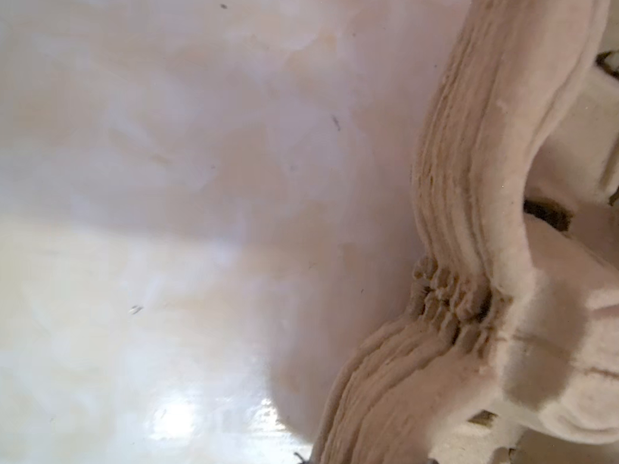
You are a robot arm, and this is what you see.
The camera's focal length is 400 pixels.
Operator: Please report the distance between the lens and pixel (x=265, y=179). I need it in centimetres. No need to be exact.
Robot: Pixel (x=265, y=179) is at a depth of 14 centimetres.
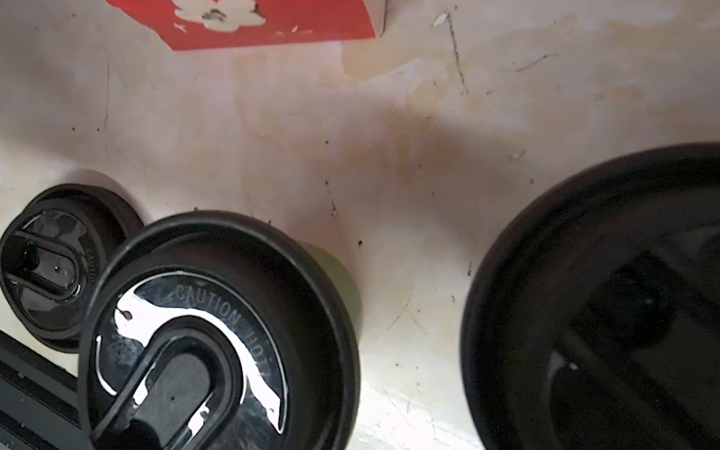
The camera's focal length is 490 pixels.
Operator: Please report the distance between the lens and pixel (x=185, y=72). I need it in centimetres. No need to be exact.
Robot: Pixel (x=185, y=72) is at a depth of 25 centimetres.
